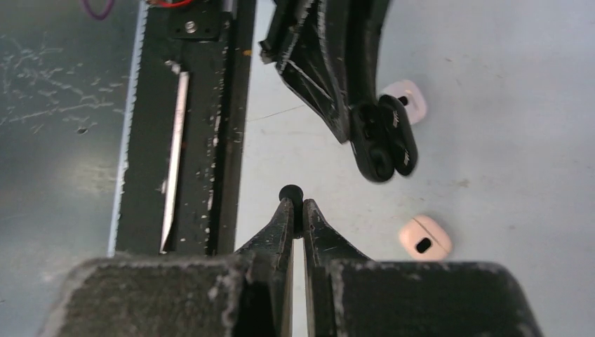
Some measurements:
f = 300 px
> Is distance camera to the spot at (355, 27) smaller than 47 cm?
Yes
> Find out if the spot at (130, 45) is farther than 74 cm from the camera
No
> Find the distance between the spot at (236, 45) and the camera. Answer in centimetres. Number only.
39.9
